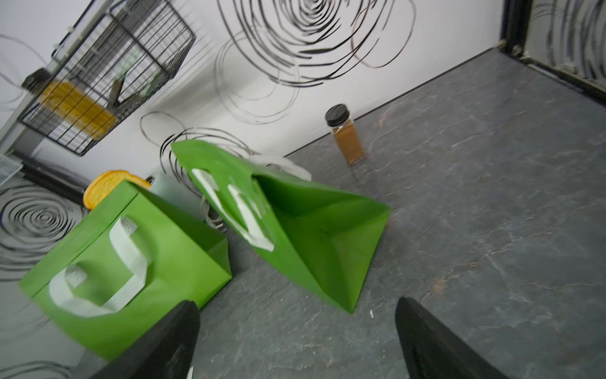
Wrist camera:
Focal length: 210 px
Q1. From where the camera stands, is the surface at <195, 172> or the surface at <266, 112> closer?
(A) the surface at <195, 172>
(B) the surface at <266, 112>
A1. (A)

Q2. What depth would a depth sensor at the camera report for the surface at <213, 257>?
(A) 12.7 cm
(B) 39.0 cm
(C) 26.9 cm
(D) 18.5 cm
A2. (B)

Q3. What is the depth value of the surface at <194, 118>?
(A) 6.6 cm
(B) 27.5 cm
(C) 56.1 cm
(D) 13.5 cm
A3. (C)

